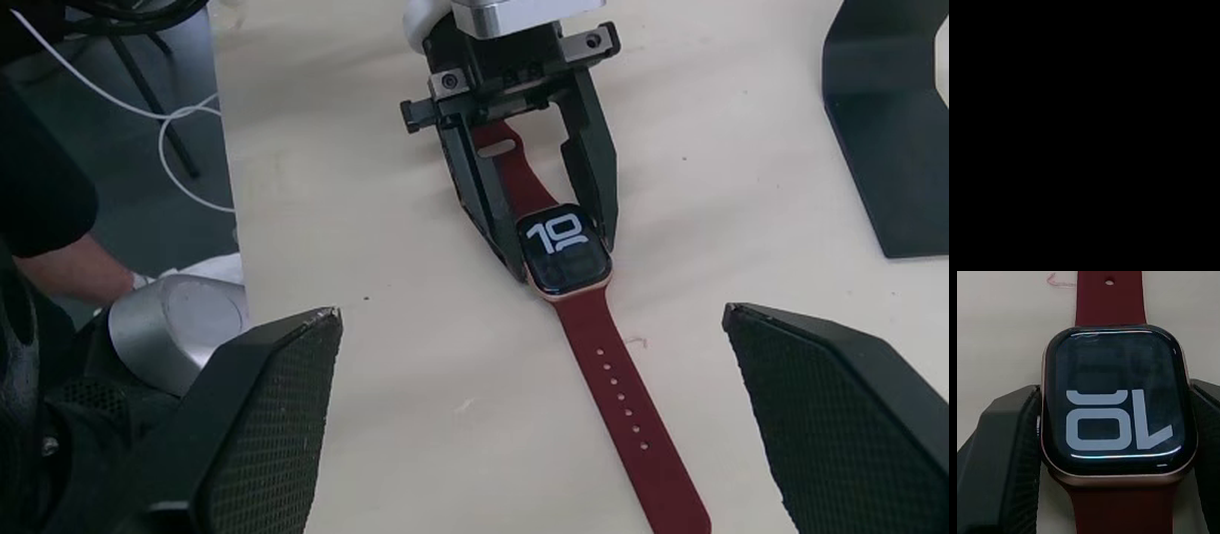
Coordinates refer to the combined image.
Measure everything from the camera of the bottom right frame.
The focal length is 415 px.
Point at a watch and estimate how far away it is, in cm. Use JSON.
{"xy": [1116, 409], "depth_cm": 9.1}
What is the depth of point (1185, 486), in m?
0.096
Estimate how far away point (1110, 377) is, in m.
0.095
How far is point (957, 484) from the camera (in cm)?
6.4
